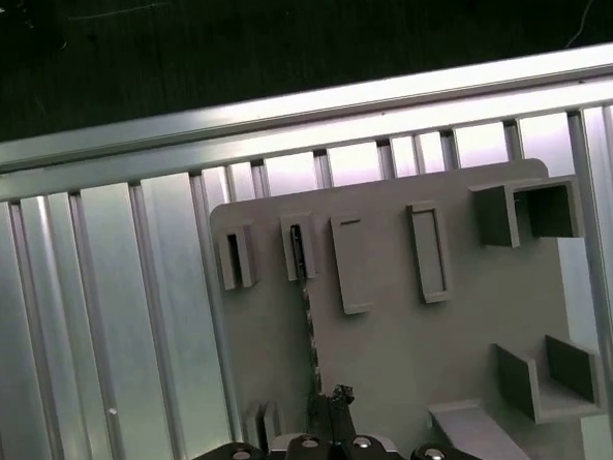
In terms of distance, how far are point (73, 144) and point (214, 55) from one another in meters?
0.867

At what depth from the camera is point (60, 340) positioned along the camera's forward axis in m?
0.256

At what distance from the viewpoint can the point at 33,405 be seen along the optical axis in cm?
25.5

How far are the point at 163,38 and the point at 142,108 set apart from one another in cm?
18.4

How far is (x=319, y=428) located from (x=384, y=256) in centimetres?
13.1

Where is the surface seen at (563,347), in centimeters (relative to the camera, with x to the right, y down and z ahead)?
(14.8, 6.8, 23.4)

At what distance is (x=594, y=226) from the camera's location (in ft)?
0.843

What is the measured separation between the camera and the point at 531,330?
25.0 cm

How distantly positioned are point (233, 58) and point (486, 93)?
89.5 cm

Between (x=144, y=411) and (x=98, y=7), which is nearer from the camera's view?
(x=144, y=411)

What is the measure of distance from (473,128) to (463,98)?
0.065 feet

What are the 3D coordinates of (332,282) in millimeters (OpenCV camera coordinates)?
(16, 32, 250)

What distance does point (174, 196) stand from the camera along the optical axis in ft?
0.841

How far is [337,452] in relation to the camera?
4.65 inches

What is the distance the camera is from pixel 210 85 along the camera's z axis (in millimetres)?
1024

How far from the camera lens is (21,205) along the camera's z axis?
0.257 meters

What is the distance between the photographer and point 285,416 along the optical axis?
25.2cm

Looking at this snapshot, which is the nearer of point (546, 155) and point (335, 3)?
point (546, 155)

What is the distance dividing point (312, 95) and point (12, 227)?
0.684ft

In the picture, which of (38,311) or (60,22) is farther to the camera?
(60,22)

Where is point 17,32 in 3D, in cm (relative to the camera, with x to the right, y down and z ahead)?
(-74.1, -50.5, 103.3)
